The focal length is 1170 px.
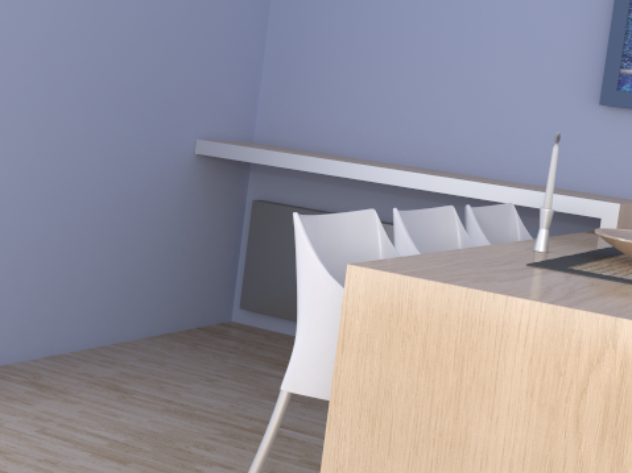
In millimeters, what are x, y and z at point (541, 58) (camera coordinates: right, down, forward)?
(917, -724, 4720)

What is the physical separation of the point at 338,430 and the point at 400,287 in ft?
1.15

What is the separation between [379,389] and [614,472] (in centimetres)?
52

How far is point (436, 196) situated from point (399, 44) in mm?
682

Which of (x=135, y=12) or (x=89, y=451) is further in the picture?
(x=135, y=12)

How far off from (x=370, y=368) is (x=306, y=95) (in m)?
2.86

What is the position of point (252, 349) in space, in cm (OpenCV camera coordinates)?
(-26, 47, 493)

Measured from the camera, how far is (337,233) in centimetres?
309

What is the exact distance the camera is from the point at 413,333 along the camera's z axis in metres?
2.48

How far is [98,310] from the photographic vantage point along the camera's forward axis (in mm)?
4590

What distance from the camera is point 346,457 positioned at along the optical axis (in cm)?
257

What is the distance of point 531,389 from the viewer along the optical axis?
2365 mm

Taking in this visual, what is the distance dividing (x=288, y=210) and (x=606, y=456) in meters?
3.05

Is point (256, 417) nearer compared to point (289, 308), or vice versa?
point (256, 417)

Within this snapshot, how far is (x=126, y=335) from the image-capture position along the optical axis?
4.77m

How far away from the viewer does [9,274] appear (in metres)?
4.12

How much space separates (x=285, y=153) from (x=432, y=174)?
63 centimetres

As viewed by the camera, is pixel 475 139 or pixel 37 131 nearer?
pixel 37 131

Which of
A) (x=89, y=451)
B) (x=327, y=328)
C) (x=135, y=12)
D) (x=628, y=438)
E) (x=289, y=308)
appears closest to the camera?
(x=628, y=438)

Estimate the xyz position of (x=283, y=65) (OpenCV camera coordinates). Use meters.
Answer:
(-0.15, -0.78, 5.30)

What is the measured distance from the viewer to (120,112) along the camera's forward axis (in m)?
4.50

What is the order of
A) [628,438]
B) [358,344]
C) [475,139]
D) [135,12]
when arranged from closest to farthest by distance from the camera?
[628,438] → [358,344] → [135,12] → [475,139]

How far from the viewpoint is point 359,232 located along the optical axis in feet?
10.3
